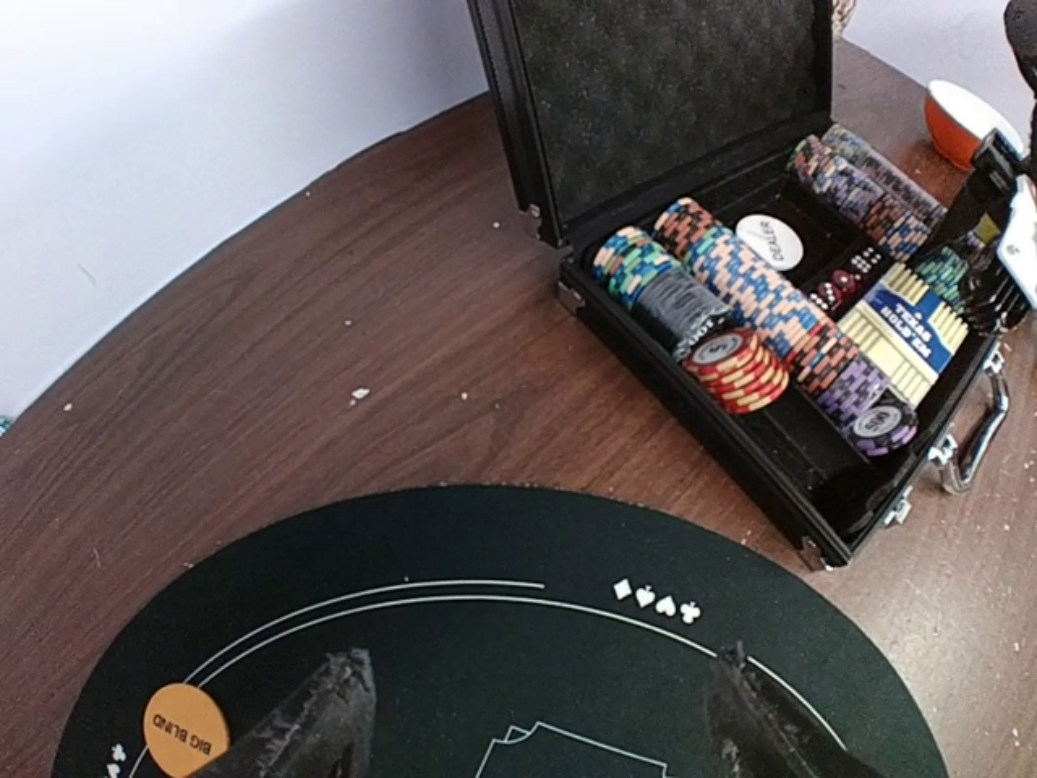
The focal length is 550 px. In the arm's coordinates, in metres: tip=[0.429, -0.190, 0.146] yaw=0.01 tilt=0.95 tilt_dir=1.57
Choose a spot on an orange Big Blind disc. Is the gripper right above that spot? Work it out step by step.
Orange Big Blind disc: pixel (185, 728)
Where the gripper would land: (541, 685)
Error right in the image ≈ -0.164 m
Error up in the image ≈ -0.039 m
Image right, in the arm's axes = (cos(yaw), sin(yaw)) = (cos(0.01), sin(0.01)) = (1.000, 0.010)
Image up, in the arm's axes = (-sin(yaw), cos(yaw)) = (-0.010, 1.000)
Move = error right * image right + error up * image up = -0.164 * (1.000, 0.010) + (-0.039) * (-0.010, 1.000) = (-0.164, -0.041) m
New position = tip + move = (0.429, -0.190) + (-0.164, -0.041) = (0.265, -0.231) m
Distance to move = sqrt((-0.164)^2 + (-0.041)^2) = 0.169 m
Lined up (within 0.02 m)? 0.169 >= 0.02, so no
